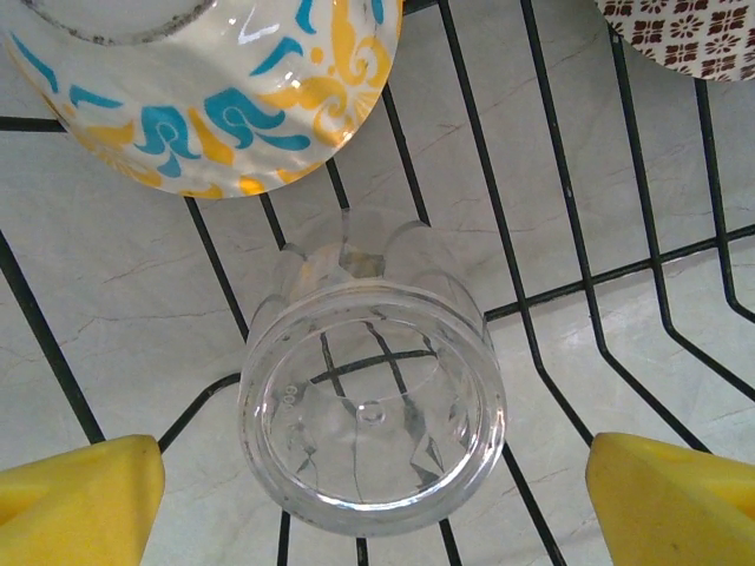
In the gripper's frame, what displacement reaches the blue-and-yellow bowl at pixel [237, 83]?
Left 1.3 in, up 2.7 in, forward 2.0 in.

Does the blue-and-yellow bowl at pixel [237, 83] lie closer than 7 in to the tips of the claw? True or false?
True.

